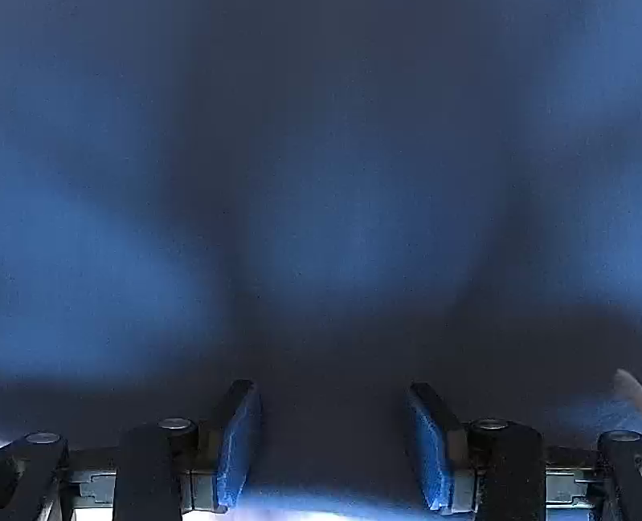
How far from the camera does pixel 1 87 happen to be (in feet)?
0.541

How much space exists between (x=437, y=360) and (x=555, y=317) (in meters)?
0.028

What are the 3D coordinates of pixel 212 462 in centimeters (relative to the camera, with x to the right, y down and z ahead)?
(-1.8, 3.4, 9.5)

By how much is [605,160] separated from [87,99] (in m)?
0.146

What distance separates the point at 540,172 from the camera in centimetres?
12.9

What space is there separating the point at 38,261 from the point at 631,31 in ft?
0.595

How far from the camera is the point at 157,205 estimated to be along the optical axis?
15.5cm

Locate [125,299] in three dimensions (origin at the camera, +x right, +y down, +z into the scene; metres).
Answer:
(-0.051, 0.010, 0.150)

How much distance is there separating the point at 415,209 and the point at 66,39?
0.120 m

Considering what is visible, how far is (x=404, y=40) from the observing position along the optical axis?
137 millimetres

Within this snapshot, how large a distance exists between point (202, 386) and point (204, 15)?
10.5 cm

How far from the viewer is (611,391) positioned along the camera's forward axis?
0.128 meters

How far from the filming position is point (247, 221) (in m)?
0.132

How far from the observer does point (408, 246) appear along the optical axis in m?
0.130

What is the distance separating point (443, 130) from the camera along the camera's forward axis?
134 millimetres

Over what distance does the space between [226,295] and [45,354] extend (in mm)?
60

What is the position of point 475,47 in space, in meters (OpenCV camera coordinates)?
(0.037, -0.051, 0.134)

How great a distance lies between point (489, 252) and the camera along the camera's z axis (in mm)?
128
